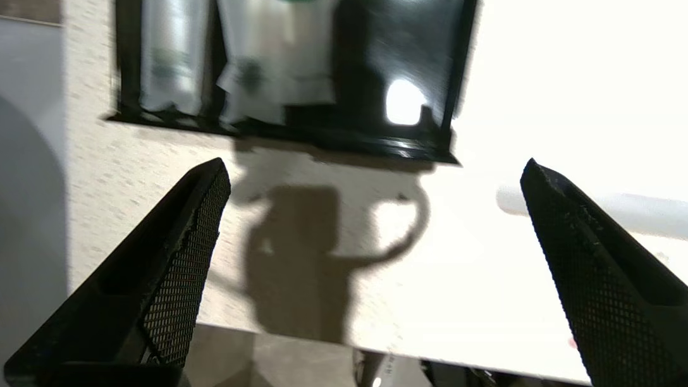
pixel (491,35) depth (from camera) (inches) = 10.7
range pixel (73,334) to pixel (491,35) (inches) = 11.0
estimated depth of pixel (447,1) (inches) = 10.3
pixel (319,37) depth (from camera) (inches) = 10.8
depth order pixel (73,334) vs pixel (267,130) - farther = pixel (267,130)
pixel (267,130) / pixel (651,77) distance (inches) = 10.1
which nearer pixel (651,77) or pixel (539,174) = pixel (539,174)
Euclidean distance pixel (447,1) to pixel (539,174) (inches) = 7.5
